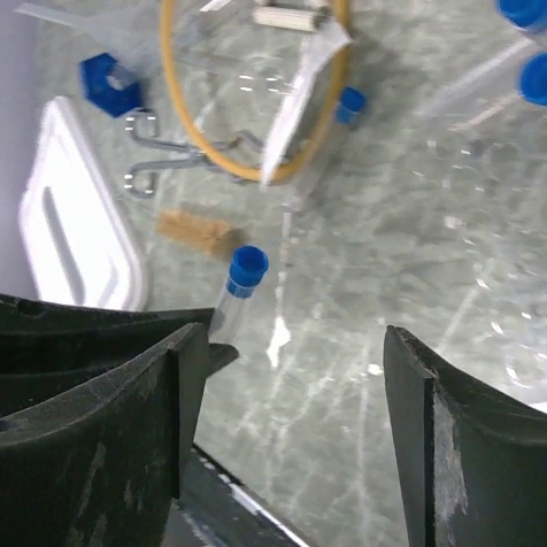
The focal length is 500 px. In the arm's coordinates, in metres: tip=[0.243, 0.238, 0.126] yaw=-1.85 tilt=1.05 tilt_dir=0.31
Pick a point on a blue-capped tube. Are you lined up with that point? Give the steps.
Blue-capped tube: at (249, 259)
Spot straight below the gripper: (482, 301)
Offset right in the image ≈ -0.036 m
Offset up in the image ≈ 0.022 m
Image right, in the arm's axes = (cos(yaw), sin(yaw)) = (cos(-1.85), sin(-1.85)) = (-0.276, -0.961)
Image up, in the arm's axes = (-sin(yaw), cos(yaw)) = (0.961, -0.276)
Move = offset right × image right + offset up × image up = -0.036 × (-0.276, -0.961) + 0.022 × (0.961, -0.276) = (0.031, 0.029) m
Target = tip + move = (0.243, 0.238) + (0.031, 0.029) = (0.274, 0.267) m
Length of the move = √(0.031² + 0.029²) = 0.042 m
Lined up (within 0.02 m)? 0.042 ≥ 0.02, so no
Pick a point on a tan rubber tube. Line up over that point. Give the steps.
Tan rubber tube: at (249, 172)
Spot straight below the gripper: (482, 301)
Offset right in the image ≈ -0.159 m
Offset up in the image ≈ 0.074 m
Image right, in the arm's axes = (cos(yaw), sin(yaw)) = (cos(-1.85), sin(-1.85)) = (-0.276, -0.961)
Image up, in the arm's axes = (-sin(yaw), cos(yaw)) = (0.961, -0.276)
Move = offset right × image right + offset up × image up = -0.159 × (-0.276, -0.961) + 0.074 × (0.961, -0.276) = (0.115, 0.132) m
Target = tip + move = (0.243, 0.238) + (0.115, 0.132) = (0.358, 0.370) m
Length of the move = √(0.115² + 0.132²) = 0.175 m
Already lined up (within 0.02 m)? 0.175 ≥ 0.02, so no
